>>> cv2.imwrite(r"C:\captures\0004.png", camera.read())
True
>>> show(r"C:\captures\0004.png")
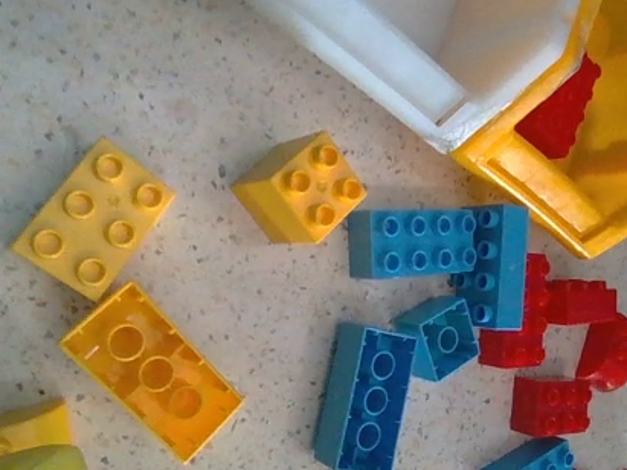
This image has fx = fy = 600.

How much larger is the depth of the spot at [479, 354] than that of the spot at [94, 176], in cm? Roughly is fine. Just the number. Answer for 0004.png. 11
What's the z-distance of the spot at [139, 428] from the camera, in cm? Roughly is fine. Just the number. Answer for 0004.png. 23
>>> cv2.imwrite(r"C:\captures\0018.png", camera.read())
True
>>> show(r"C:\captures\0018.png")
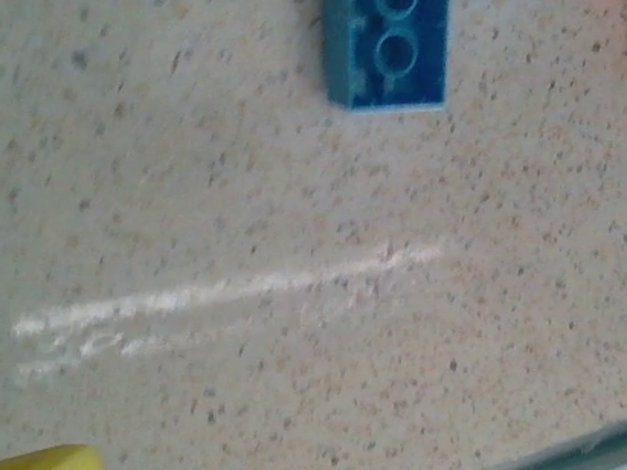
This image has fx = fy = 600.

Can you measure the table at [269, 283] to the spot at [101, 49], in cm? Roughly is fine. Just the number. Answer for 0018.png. 9
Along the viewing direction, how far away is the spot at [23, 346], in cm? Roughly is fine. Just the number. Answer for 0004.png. 21
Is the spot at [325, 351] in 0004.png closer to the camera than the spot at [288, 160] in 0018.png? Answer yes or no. No.
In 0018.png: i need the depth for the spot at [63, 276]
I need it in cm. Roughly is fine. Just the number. 18
